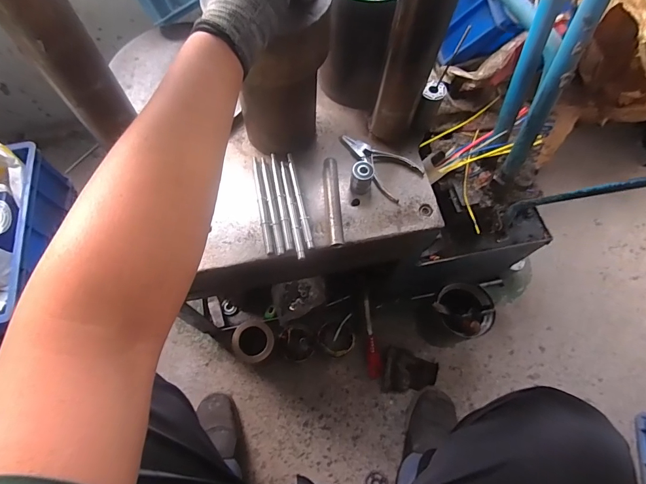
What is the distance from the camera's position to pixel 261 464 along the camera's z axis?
0.794 metres

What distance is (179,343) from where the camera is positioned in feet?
2.874

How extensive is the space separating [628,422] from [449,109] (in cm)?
80.7

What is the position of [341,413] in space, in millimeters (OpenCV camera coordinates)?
(41, 394, 843)

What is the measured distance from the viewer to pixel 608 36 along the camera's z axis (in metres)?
0.934

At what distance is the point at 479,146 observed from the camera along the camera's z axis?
0.651 m

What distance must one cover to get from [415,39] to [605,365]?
0.910 meters

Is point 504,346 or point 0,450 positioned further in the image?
point 504,346

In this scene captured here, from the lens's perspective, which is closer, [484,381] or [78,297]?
[78,297]

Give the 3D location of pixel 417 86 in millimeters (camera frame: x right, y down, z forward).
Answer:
(127, -211, 507)

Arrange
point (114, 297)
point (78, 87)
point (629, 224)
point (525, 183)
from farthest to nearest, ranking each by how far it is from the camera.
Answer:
point (629, 224) → point (525, 183) → point (78, 87) → point (114, 297)

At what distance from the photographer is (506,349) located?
91.0cm

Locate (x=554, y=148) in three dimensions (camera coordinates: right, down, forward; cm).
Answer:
(64.1, -26.2, 106.6)

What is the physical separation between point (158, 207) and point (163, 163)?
0.035 metres

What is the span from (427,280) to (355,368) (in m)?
0.275

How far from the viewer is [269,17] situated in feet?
1.058

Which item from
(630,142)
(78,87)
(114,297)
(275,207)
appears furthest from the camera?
(630,142)

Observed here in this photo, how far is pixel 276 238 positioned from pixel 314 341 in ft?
1.414

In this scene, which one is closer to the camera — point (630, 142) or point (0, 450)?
point (0, 450)

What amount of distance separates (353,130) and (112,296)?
1.578ft

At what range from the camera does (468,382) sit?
88.1 centimetres

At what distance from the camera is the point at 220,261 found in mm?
513

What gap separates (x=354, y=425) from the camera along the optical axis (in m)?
0.834
